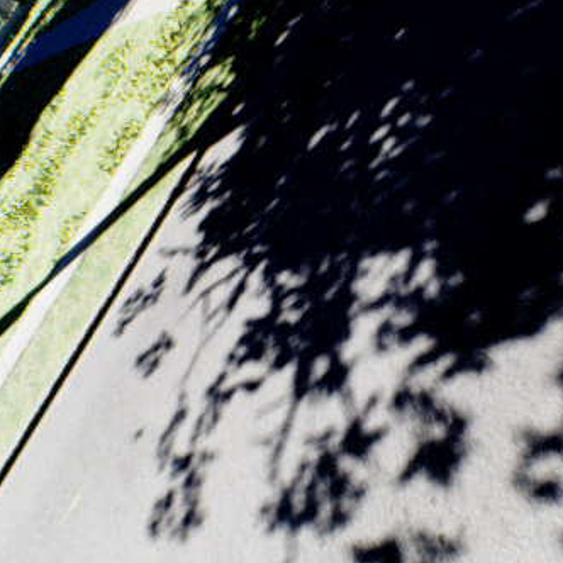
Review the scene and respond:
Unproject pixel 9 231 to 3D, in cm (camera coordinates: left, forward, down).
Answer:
(792, 1731, -154)

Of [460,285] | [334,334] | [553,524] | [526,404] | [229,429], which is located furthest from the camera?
[229,429]

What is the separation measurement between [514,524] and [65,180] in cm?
1464

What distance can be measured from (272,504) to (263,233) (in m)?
3.20

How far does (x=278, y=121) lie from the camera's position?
7824mm

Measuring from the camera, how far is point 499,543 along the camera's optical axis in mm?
3242

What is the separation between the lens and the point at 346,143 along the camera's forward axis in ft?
20.6

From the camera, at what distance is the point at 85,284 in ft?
33.5

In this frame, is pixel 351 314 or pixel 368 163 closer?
pixel 351 314

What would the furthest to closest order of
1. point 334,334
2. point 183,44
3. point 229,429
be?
1. point 183,44
2. point 229,429
3. point 334,334

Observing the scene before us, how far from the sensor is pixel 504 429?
3.49 meters

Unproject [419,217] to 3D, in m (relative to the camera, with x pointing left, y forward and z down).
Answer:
(-1.30, 4.88, -0.59)

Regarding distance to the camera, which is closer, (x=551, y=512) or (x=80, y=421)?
(x=551, y=512)

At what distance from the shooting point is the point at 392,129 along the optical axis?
226 inches

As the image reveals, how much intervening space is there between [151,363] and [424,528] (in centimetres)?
462

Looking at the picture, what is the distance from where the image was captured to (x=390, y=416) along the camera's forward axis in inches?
166

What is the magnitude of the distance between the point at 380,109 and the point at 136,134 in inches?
307

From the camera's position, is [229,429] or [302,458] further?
[229,429]

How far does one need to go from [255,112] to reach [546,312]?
617 cm

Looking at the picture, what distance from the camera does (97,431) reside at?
7.68 m

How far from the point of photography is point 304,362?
206 inches

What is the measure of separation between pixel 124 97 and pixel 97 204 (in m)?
4.45

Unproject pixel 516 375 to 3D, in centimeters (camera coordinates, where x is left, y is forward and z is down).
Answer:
(-162, 358, 64)
